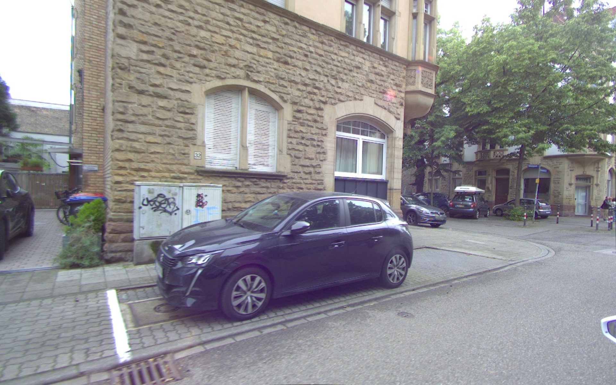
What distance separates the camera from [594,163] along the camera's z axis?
2390cm

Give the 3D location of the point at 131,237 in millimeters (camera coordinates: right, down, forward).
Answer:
(-3088, 709, 5456)

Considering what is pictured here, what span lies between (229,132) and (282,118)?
1.40 m

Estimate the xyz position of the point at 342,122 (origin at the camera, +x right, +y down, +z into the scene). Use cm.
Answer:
(97, -211, 957)

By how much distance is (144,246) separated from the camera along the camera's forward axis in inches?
220

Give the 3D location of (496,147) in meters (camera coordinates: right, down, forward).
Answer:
(16.89, -4.15, 28.61)

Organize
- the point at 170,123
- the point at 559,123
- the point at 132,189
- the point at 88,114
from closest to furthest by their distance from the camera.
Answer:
the point at 132,189
the point at 170,123
the point at 88,114
the point at 559,123

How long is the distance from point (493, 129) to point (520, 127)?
4.74 ft

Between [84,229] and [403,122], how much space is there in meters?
9.46

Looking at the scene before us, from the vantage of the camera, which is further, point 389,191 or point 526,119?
point 526,119

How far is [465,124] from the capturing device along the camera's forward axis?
21403mm

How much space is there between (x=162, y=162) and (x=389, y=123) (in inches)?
264

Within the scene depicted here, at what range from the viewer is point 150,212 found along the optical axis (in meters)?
5.62

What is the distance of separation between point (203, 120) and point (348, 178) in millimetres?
4309

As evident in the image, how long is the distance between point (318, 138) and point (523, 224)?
12.0m

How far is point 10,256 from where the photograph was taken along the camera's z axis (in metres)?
5.49

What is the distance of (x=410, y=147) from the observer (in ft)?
69.9

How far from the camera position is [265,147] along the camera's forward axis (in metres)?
7.51

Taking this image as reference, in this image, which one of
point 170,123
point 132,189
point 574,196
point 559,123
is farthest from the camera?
point 574,196

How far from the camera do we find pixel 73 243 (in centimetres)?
534

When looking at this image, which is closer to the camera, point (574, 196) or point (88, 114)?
point (88, 114)

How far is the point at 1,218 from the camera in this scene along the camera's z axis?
5819mm
